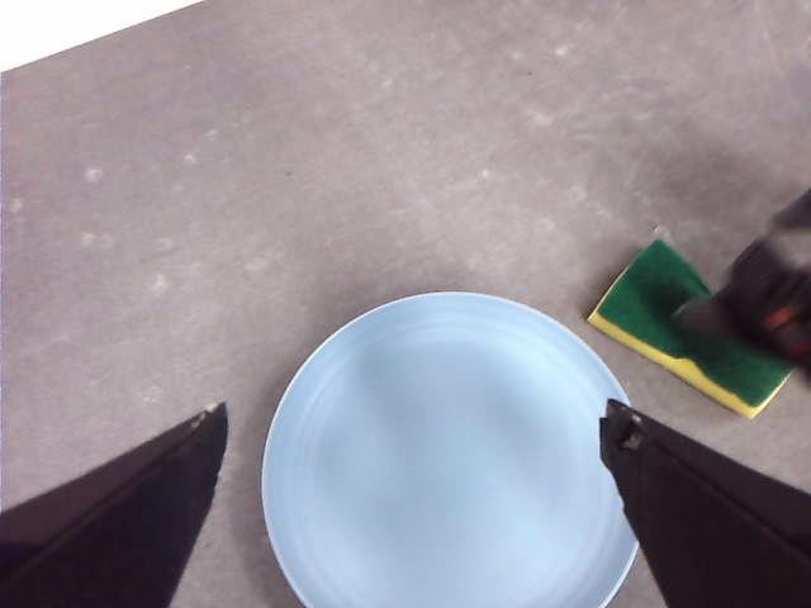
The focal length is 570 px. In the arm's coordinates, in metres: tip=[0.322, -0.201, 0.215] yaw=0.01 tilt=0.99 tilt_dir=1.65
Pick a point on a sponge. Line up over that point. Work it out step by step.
Sponge: at (741, 376)
Spot straight below the gripper: (455, 585)
Error right in the picture ≈ 0.168 m
Error up in the picture ≈ 0.102 m
Picture right, in the arm's axes = (cos(yaw), sin(yaw)) = (cos(0.01), sin(0.01)) = (1.000, 0.010)
Picture up, in the arm's axes = (-sin(yaw), cos(yaw)) = (-0.010, 1.000)
Move = error right × picture right + error up × picture up = 0.168 × (1.000, 0.010) + 0.102 × (-0.010, 1.000) = (0.167, 0.104) m
Target = tip + move = (0.322, -0.201) + (0.167, 0.104) = (0.489, -0.097) m
Length of the move = √(0.167² + 0.104²) = 0.197 m
Lined up already (within 0.02 m)? 0.197 ≥ 0.02, so no
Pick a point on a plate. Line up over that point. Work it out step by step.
Plate: at (435, 475)
Spot straight below the gripper: (455, 585)
Error right in the picture ≈ -0.008 m
Error up in the picture ≈ 0.055 m
Picture right, in the arm's axes = (cos(yaw), sin(yaw)) = (cos(0.01), sin(0.01)) = (1.000, 0.010)
Picture up, in the arm's axes = (-sin(yaw), cos(yaw)) = (-0.010, 1.000)
Move = error right × picture right + error up × picture up = -0.008 × (1.000, 0.010) + 0.055 × (-0.010, 1.000) = (-0.009, 0.055) m
Target = tip + move = (0.322, -0.201) + (-0.009, 0.055) = (0.313, -0.146) m
Length of the move = √((-0.009)² + 0.055²) = 0.056 m
Lined up already (within 0.02 m)? 0.056 ≥ 0.02, so no
